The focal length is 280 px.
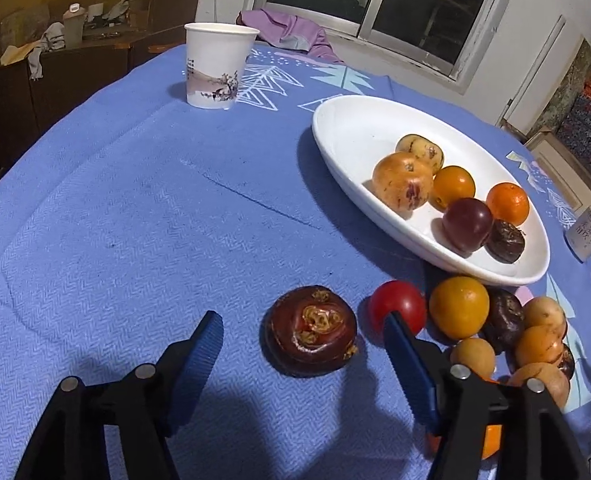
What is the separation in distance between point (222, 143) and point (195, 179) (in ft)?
0.170

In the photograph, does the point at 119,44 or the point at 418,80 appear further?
the point at 418,80

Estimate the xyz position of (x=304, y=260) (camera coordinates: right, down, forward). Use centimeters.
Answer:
(0.5, 1.2, 15.9)

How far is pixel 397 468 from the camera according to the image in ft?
0.302

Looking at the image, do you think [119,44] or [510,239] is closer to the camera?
[510,239]

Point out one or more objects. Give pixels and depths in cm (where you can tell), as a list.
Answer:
- dark brown water chestnut [310,330]
- paper cup [215,65]: 21.4 cm
- dark plum [467,223]: 16.5 cm
- red cherry tomato [396,305]
- white oval plate [353,126]: 26.3 cm

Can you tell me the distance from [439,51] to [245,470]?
167.5 cm

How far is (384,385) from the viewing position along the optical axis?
0.121m

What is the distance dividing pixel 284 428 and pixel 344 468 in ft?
0.108

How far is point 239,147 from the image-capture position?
0.706 feet

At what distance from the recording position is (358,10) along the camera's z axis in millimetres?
1016

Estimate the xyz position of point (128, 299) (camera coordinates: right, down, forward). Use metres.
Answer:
(-0.080, 0.028, 0.116)

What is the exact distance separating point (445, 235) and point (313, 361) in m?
0.153

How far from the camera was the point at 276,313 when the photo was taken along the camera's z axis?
11.2cm

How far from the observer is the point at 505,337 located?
0.450 feet

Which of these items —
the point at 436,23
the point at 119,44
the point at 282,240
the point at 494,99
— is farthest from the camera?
the point at 494,99

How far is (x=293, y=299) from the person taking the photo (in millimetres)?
116

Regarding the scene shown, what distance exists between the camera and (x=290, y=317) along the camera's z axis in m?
0.108
